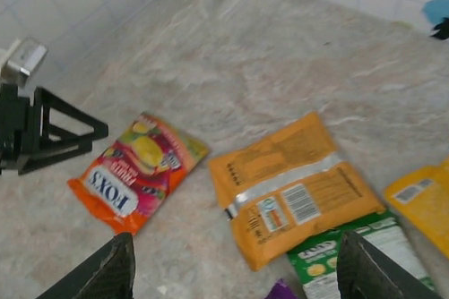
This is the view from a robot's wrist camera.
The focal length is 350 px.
Question: Suppose a hand presses on the camera-view right side of the yellow-orange packet at pixel (x=289, y=188) and shoves it sideways; will the yellow-orange packet at pixel (x=289, y=188) go away from the gripper or toward the gripper?
[1] away from the gripper
[2] toward the gripper
Answer: [2] toward the gripper

Question: Where would you grab the teal packet at pixel (x=314, y=258), its left or right side, to pull it out toward the nearest side edge of the image?
[1] left
[2] right
Answer: [2] right

Question: From the camera's view, does the yellow-orange packet at pixel (x=289, y=188) add to the count of things on the gripper's right side?
[1] yes
[2] no
Answer: [1] yes

